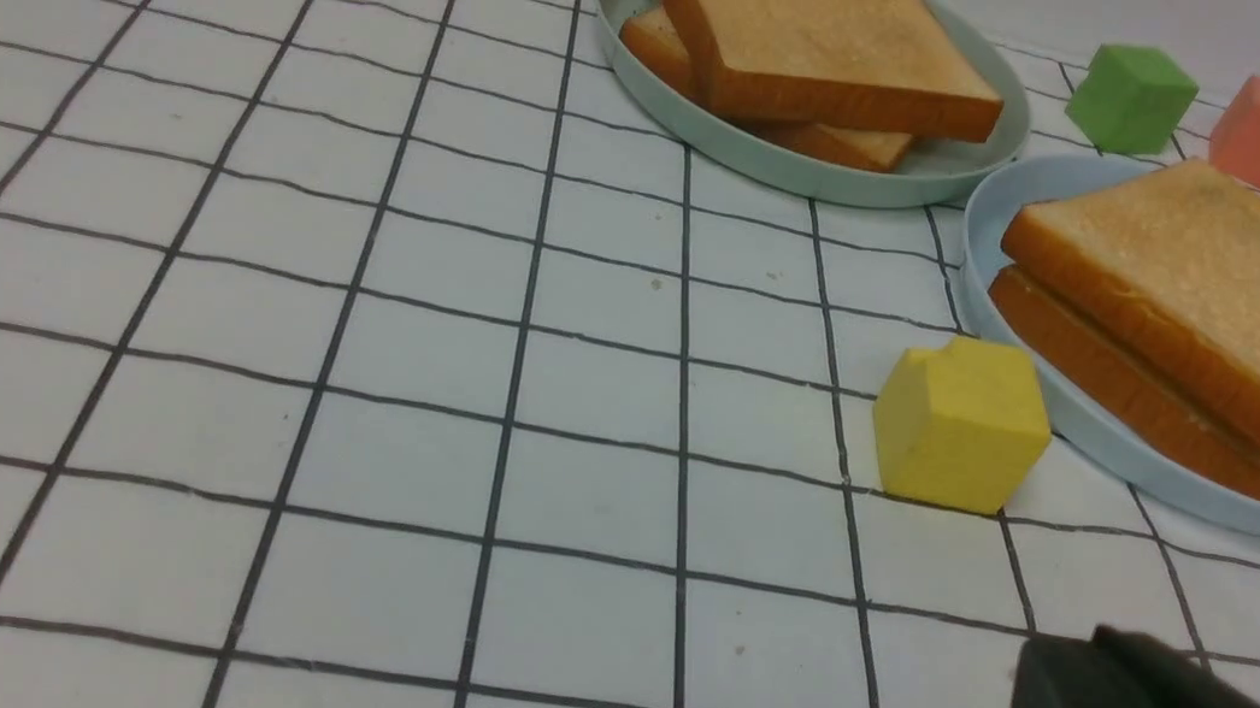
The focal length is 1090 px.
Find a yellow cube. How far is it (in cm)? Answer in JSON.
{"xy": [961, 422], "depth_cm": 28.3}
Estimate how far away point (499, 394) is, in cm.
29.3
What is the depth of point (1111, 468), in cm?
33.4
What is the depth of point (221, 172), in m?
0.325
